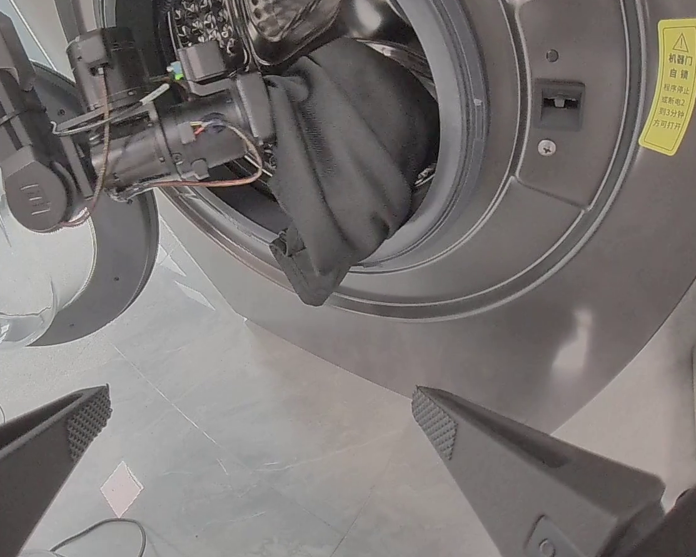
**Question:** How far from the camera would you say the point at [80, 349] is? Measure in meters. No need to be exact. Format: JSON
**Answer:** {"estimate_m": 0.71}

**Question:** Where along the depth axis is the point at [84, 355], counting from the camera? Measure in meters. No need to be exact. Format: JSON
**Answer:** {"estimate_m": 0.70}

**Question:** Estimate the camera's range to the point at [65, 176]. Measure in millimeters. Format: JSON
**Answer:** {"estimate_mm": 160}

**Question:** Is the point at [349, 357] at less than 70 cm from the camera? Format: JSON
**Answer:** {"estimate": true}

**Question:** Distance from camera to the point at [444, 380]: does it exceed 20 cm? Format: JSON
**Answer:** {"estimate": true}

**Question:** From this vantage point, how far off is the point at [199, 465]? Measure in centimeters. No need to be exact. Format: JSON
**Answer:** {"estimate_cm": 50}

